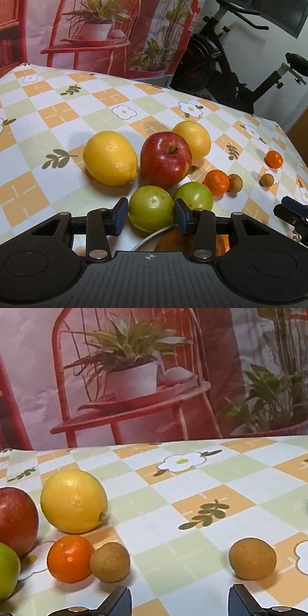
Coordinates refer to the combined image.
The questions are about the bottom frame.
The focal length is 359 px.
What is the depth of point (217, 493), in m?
0.32
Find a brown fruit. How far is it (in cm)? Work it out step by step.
Pixel: (253, 559)
Edge pixels: (228, 559), (277, 559)
Span in pixels = 277 − 228 = 49 px
True span ≈ 2.9 cm
Distance from the camera = focal length × true span ÷ span in pixels = 359 × 2.9 ÷ 49 = 21.2 cm
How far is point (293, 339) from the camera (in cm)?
101.5
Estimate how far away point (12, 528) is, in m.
0.27
